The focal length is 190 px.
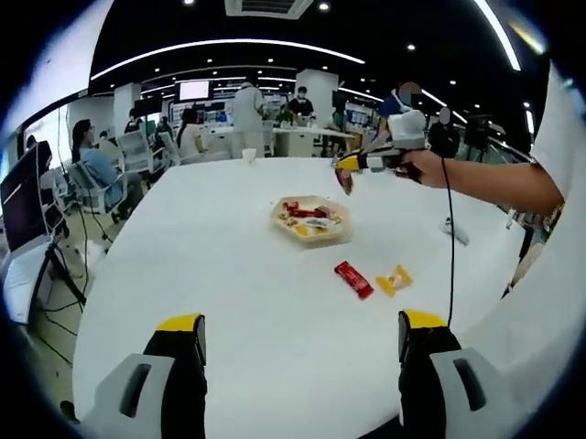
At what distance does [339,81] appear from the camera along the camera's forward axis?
4747 millimetres

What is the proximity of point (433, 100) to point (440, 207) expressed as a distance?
5587 millimetres

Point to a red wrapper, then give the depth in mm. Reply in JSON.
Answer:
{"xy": [353, 279], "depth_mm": 338}

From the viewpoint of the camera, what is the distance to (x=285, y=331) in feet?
0.835

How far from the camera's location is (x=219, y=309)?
27.2cm

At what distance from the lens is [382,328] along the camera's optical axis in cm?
26.0

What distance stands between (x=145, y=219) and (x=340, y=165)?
56.8 cm

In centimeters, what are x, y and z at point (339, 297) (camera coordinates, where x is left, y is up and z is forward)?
(-7.1, -12.7, 31.6)

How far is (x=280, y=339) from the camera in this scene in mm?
242

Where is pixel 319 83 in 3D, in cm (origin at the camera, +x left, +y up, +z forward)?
(-62.3, 418.9, 463.4)

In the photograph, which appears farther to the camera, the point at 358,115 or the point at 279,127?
the point at 358,115

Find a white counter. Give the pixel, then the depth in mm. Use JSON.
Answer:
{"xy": [229, 274], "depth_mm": 337}

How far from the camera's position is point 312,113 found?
3.785m

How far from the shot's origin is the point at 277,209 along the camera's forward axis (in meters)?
0.516

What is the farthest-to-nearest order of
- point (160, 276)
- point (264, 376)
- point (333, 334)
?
point (160, 276) > point (333, 334) > point (264, 376)

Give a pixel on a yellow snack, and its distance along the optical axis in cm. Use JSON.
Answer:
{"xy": [395, 280], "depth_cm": 33.2}

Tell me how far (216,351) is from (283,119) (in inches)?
130.63

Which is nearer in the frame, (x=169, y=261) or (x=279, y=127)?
(x=169, y=261)

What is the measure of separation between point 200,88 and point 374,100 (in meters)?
5.165

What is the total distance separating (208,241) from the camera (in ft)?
1.345
